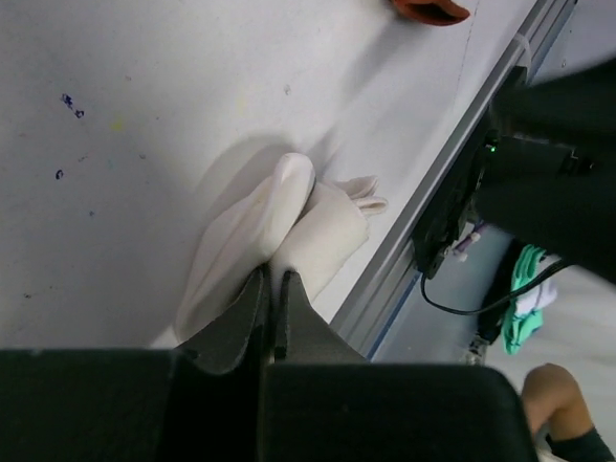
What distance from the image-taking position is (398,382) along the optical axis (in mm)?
33

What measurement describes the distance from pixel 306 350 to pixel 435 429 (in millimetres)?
50

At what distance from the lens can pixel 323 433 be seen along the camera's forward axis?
3.0 centimetres

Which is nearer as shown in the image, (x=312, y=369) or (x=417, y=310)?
(x=312, y=369)

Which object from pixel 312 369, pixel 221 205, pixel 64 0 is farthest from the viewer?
pixel 221 205

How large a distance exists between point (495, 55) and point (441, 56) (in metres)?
0.11

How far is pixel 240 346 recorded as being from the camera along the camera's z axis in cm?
8.0

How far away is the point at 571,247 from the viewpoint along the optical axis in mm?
130

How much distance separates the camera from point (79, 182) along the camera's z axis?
98 millimetres

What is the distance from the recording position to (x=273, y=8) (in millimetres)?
129

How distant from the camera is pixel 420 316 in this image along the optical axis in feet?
1.25

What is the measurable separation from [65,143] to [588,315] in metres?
0.90

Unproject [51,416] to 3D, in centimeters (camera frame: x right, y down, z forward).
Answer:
(-1.9, 1.4, 3.0)

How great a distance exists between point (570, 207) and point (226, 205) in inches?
4.58

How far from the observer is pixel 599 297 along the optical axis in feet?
2.49

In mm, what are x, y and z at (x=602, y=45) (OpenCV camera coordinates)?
(352, -221, 495)

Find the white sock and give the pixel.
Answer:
[277, 212]

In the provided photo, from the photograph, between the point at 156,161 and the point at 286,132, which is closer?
the point at 156,161
